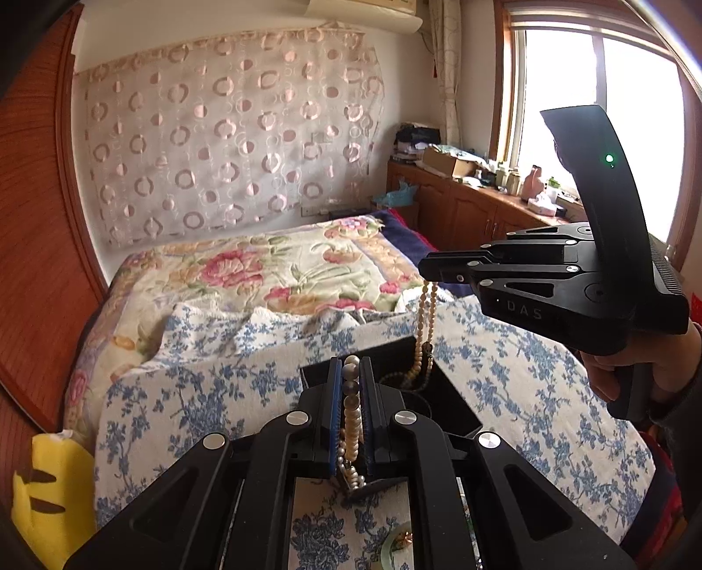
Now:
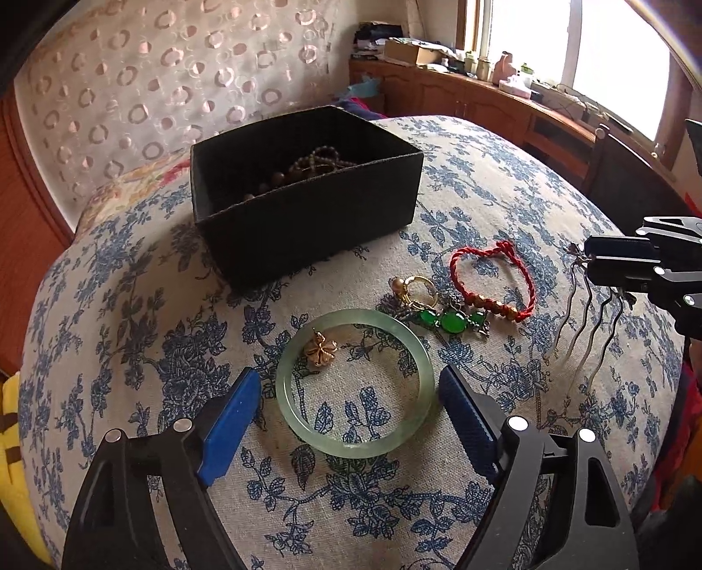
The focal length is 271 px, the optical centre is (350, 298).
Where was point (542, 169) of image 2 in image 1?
[562, 355]
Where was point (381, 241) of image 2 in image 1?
hidden
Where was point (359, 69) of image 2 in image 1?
[397, 172]
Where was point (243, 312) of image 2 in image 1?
[354, 513]
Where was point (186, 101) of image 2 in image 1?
[232, 179]
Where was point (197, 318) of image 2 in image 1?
[320, 514]
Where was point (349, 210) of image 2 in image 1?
hidden
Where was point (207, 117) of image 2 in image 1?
[250, 199]
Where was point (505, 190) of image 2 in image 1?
[529, 399]
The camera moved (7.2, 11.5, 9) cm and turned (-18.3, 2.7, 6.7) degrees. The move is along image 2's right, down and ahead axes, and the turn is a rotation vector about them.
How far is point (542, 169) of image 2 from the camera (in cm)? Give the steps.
In image 1: (562, 355)
Lens distortion: too large to triangulate
Depth by eye: about 26.2 cm
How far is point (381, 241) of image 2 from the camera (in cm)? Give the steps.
In image 1: hidden, so can't triangulate
Depth by eye: about 17.3 cm
